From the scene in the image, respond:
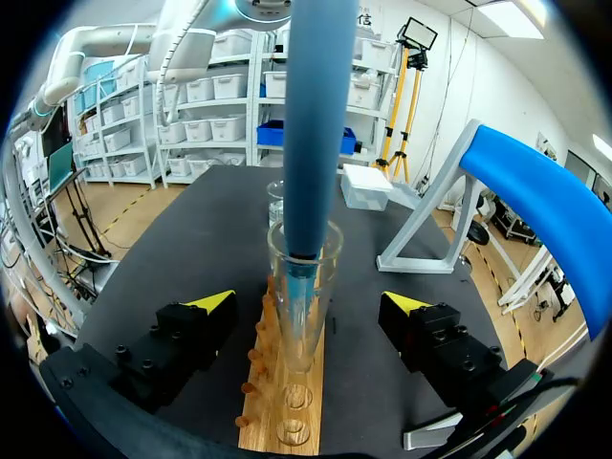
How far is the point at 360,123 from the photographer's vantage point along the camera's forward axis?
1.97 m

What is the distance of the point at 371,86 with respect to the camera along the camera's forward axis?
49.61 inches

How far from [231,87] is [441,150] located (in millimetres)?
2446

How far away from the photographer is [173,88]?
133.2 cm

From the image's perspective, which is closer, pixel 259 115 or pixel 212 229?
pixel 212 229

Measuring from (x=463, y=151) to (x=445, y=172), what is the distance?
4.0 centimetres

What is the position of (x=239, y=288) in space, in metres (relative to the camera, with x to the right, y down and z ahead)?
(-0.102, 0.093, 0.268)

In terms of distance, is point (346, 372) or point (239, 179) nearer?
point (346, 372)

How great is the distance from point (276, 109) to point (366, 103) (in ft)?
3.38

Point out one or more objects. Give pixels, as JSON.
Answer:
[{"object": "glass beaker", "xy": [276, 200]}, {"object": "clear test tube", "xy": [303, 287]}, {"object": "wooden rack", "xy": [286, 402]}, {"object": "blue pipette stand", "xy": [535, 209]}]

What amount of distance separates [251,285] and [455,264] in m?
0.40

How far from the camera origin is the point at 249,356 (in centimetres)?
14.7

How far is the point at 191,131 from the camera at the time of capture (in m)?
1.61

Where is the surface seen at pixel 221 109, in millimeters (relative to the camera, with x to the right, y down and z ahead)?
(-1023, -1315, 1893)

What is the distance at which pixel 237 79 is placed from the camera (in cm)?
134.1

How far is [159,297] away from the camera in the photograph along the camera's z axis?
22.4 centimetres

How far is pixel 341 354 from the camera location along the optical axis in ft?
0.67
